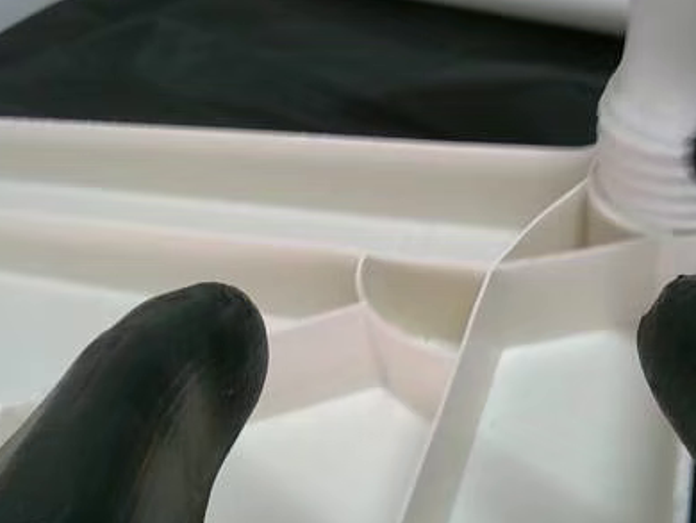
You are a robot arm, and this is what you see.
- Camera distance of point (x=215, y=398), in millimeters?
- around 86 mm
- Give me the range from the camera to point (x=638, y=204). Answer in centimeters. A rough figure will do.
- around 17 cm
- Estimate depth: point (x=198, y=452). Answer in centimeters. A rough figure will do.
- around 8 cm
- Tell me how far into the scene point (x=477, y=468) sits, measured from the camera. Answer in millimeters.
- around 184 mm
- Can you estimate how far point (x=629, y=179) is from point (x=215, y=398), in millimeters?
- around 127 mm
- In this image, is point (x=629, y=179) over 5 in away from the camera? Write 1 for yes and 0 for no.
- 1
